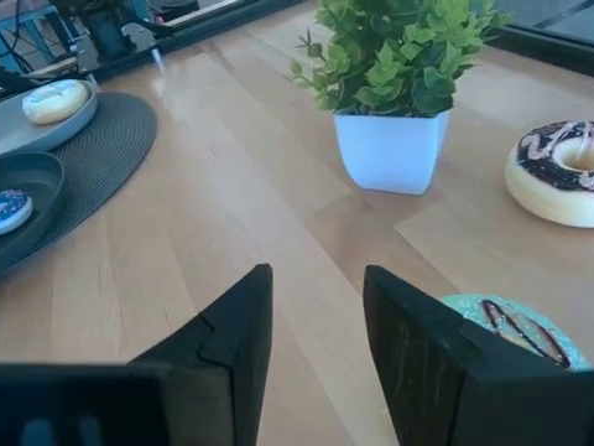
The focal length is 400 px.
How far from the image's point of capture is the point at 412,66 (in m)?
0.223

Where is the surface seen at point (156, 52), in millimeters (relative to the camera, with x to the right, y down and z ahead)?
(-216, -262, 609)

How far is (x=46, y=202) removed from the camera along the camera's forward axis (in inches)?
14.02

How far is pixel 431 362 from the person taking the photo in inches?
2.75

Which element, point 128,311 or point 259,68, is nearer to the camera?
point 128,311

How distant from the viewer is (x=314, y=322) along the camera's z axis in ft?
0.747

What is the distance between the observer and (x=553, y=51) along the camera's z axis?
1.214 ft

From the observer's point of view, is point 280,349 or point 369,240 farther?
point 369,240

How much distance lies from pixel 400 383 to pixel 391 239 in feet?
0.602

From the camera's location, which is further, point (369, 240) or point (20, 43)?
point (20, 43)

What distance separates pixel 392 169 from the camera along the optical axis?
10.75 inches

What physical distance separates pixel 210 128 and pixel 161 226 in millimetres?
145

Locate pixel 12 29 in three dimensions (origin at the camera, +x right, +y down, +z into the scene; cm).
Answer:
(-116.7, -79.6, 159.9)

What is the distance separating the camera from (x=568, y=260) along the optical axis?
0.738 feet

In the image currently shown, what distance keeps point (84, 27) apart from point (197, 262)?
527 millimetres

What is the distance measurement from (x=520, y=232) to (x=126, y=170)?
1.109 ft

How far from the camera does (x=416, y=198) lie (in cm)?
28.4

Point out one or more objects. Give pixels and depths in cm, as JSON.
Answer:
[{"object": "green donut", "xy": [514, 325], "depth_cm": 17.7}]
